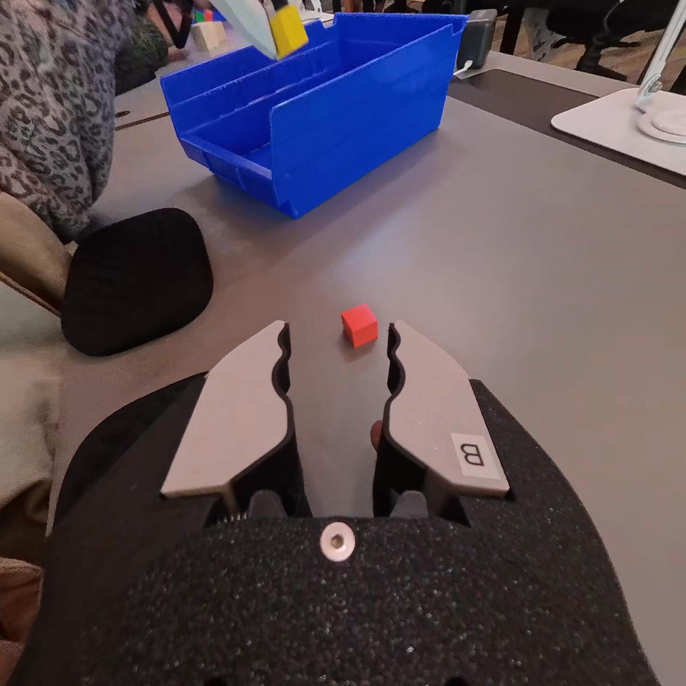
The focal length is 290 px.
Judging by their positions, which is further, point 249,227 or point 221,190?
point 221,190

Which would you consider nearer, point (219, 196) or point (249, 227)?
point (249, 227)

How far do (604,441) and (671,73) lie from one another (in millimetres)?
3398

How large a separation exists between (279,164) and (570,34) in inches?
90.37

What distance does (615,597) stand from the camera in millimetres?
47

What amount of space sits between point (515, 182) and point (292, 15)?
0.25m

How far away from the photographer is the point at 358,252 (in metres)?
0.28

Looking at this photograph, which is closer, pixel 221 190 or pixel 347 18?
pixel 221 190

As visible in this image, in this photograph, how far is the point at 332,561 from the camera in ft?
0.16

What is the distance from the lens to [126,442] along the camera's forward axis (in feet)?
0.57

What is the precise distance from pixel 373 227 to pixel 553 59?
3.29 m

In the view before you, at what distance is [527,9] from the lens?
165.6 centimetres

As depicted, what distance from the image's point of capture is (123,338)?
231 millimetres

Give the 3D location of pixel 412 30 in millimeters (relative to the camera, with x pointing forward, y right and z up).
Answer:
(355, 85, 386)

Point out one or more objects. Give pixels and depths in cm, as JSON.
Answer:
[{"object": "grey table", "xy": [520, 278], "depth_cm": 23.4}, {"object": "small red cube", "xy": [359, 323], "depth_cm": 20.1}, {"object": "open blue plastic bin", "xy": [356, 122], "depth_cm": 29.1}]

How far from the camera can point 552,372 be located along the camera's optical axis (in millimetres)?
187

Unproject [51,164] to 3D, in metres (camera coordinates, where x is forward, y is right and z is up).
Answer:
(0.264, -0.268, 0.164)

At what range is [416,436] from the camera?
0.242 feet
